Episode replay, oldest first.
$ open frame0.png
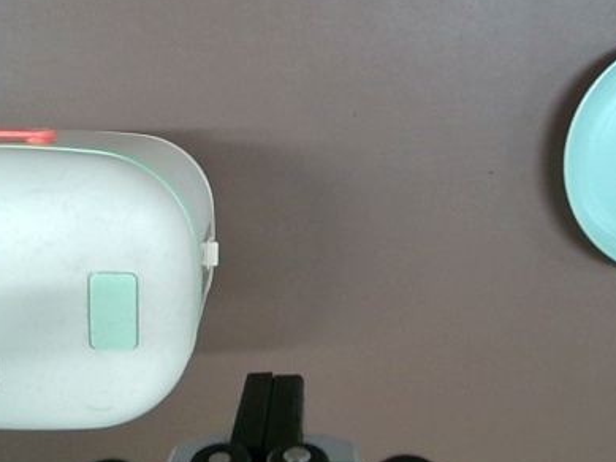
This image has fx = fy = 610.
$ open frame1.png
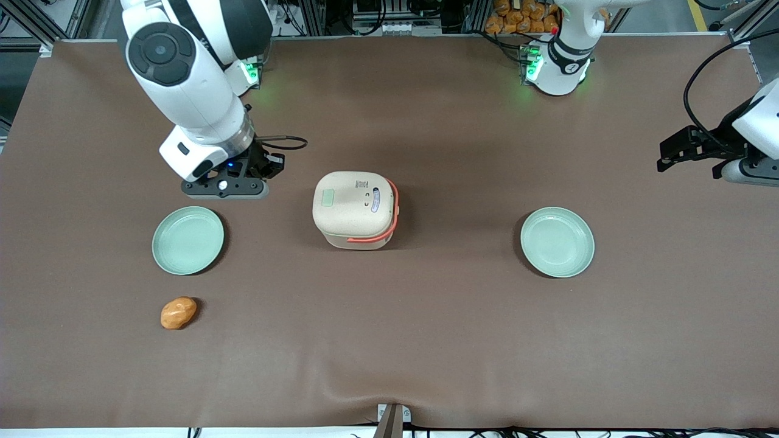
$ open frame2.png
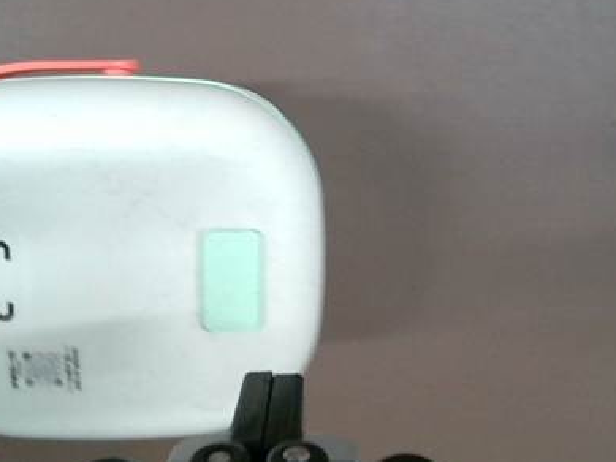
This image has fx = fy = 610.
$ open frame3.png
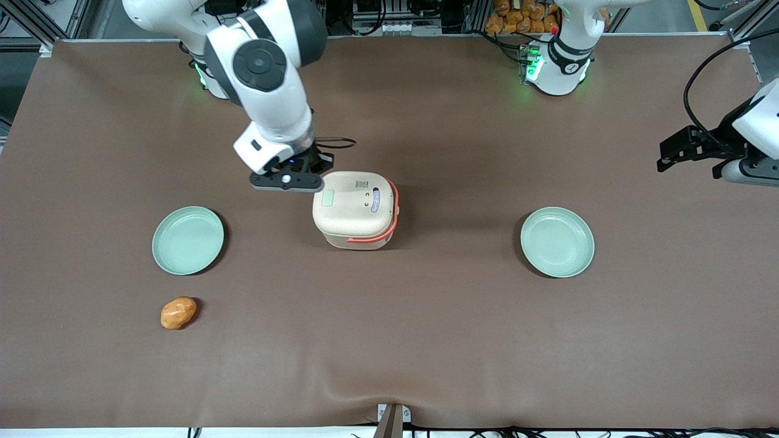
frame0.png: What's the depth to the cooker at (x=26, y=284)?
324 mm
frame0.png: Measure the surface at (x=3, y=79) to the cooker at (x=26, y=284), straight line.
231 mm
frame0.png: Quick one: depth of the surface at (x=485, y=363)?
548 mm
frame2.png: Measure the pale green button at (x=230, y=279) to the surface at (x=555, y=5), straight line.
311 mm
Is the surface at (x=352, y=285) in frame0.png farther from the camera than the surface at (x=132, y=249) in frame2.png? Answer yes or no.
yes
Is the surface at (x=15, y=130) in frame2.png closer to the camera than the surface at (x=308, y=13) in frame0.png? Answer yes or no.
yes
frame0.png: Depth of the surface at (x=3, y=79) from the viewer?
476 mm
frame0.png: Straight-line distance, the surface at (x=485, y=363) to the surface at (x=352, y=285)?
140 mm
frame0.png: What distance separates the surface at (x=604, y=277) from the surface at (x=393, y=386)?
208 mm
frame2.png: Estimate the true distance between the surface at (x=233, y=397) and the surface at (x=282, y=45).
244 mm
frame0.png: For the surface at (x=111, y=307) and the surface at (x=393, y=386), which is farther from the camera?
the surface at (x=393, y=386)
